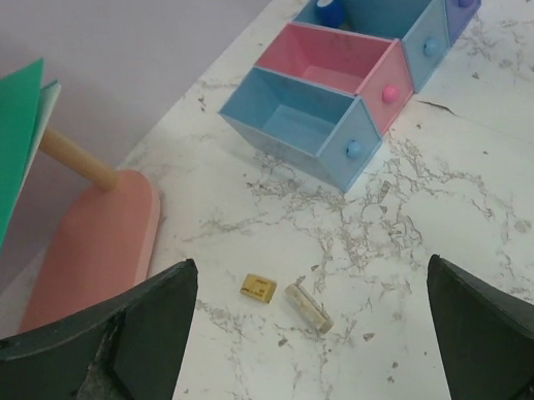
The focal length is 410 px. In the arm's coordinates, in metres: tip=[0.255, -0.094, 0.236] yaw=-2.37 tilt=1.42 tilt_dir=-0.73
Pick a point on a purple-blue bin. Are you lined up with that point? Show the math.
Purple-blue bin: at (459, 9)
Going straight down, the gripper lands at: (428, 368)
Error right in the picture ≈ 0.095 m
Error up in the picture ≈ 0.373 m
Picture right, in the arm's axes = (cos(yaw), sin(yaw)) = (cos(-2.37), sin(-2.37)) = (-0.717, -0.697)
Picture up, in the arm's axes = (-sin(yaw), cos(yaw)) = (0.697, -0.717)
Move = error right · picture right + error up · picture up = 0.095 · (-0.717, -0.697) + 0.373 · (0.697, -0.717) = (0.192, -0.334) m
Goal = tip + move = (0.255, -0.094) + (0.192, -0.334) = (0.447, -0.428) m
Length of the move = √(0.192² + (-0.334)²) = 0.385 m
Lined up (within 0.02 m)? 0.385 ≥ 0.02, so no
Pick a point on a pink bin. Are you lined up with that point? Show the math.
Pink bin: at (351, 62)
Going straight down, the gripper lands at: (428, 368)
Error right in the picture ≈ -0.036 m
Error up in the picture ≈ 0.353 m
Picture right, in the arm's axes = (cos(yaw), sin(yaw)) = (cos(-2.37), sin(-2.37)) = (-0.717, -0.697)
Picture up, in the arm's axes = (-sin(yaw), cos(yaw)) = (0.697, -0.717)
Move = error right · picture right + error up · picture up = -0.036 · (-0.717, -0.697) + 0.353 · (0.697, -0.717) = (0.272, -0.228) m
Goal = tip + move = (0.255, -0.094) + (0.272, -0.228) = (0.527, -0.322) m
Length of the move = √(0.272² + (-0.228)²) = 0.355 m
Lined up (within 0.02 m)? 0.355 ≥ 0.02, so no
